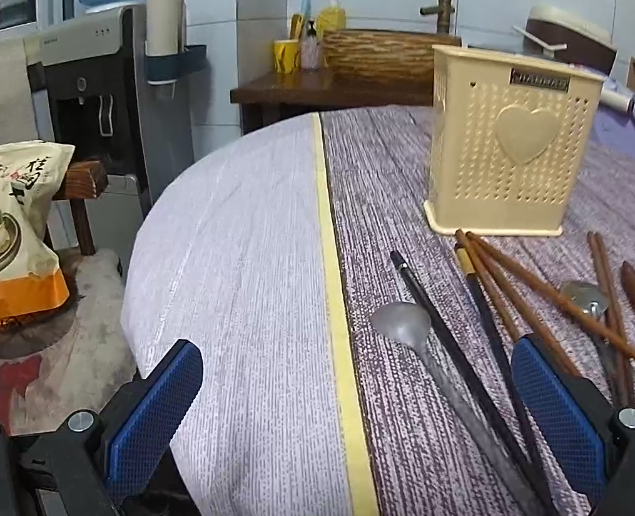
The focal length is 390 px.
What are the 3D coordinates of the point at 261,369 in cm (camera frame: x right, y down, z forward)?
(-3.2, 6.2, 20.7)

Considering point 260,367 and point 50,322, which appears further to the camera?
point 50,322

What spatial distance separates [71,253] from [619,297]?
65.7 centimetres

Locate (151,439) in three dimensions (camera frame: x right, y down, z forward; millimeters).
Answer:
(-41, 44, 79)

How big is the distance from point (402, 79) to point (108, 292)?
77.7 centimetres

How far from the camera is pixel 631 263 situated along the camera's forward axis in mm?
264

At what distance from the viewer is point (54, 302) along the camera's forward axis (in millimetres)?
370

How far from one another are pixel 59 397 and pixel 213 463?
0.793 feet

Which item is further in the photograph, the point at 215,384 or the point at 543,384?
the point at 215,384

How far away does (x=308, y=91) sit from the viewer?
0.860m

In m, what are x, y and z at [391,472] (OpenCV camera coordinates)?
(0.031, 0.099, 0.154)

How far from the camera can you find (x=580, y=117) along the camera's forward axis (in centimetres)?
23.9

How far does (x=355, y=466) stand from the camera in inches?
6.22

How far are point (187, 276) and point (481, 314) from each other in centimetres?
21.1

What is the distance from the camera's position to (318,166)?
0.442m

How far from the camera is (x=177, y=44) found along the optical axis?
2.414 ft

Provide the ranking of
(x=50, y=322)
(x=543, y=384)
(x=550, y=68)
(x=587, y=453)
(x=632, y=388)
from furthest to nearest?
(x=50, y=322), (x=550, y=68), (x=632, y=388), (x=543, y=384), (x=587, y=453)

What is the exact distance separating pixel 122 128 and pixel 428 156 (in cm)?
71.9

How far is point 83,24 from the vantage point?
64.3 centimetres

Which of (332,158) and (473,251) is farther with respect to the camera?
(332,158)

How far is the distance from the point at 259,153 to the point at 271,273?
0.246 meters

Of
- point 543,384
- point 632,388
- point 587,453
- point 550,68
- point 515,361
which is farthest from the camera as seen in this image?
point 550,68

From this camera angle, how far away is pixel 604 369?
0.181 metres
